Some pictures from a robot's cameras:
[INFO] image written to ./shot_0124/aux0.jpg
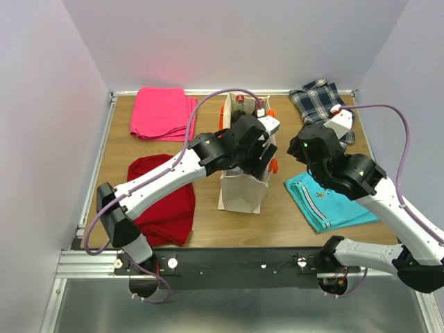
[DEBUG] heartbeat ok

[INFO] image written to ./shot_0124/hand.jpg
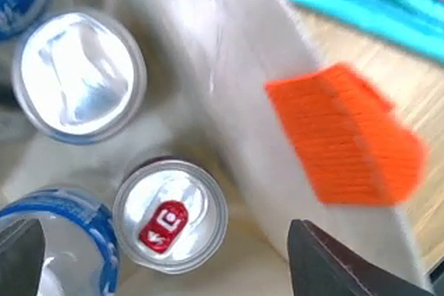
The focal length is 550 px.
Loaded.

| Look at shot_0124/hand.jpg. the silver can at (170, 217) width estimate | 5.1 cm. |
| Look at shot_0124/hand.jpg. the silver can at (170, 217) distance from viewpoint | 24.4 cm. |
